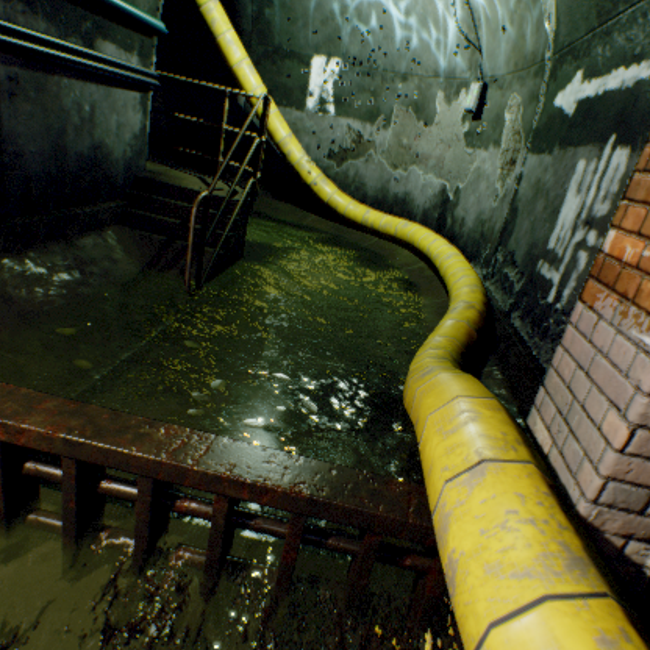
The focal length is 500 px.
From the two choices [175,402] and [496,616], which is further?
[175,402]

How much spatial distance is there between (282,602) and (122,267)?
4.22m

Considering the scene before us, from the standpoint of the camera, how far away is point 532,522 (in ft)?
4.19

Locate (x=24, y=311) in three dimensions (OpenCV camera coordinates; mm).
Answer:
(-2270, -77, 3914)

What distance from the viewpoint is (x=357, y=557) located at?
77.5 inches

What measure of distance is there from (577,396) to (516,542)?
2.25 feet

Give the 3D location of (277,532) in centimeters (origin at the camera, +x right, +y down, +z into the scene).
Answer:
(-19, 85, 198)

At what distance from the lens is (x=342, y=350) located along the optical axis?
5.19 meters

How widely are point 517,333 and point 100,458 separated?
12.4ft

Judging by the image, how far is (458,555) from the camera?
1333 mm

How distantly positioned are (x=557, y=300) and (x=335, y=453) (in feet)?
7.13

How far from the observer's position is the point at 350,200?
10.2m

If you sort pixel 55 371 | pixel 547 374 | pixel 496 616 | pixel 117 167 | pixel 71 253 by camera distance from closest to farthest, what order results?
pixel 496 616 < pixel 547 374 < pixel 55 371 < pixel 71 253 < pixel 117 167

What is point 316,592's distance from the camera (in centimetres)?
206

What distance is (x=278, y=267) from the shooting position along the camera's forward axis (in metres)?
7.77

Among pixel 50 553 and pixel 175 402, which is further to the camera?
pixel 175 402

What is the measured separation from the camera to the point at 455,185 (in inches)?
335

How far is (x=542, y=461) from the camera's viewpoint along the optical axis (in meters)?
1.70

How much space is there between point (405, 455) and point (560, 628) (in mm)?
2264

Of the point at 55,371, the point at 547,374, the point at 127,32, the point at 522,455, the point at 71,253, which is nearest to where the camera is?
the point at 522,455

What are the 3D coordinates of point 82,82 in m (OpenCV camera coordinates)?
(-2.29, -2.27, 5.09)

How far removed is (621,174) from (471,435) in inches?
103

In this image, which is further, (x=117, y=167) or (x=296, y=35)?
(x=296, y=35)
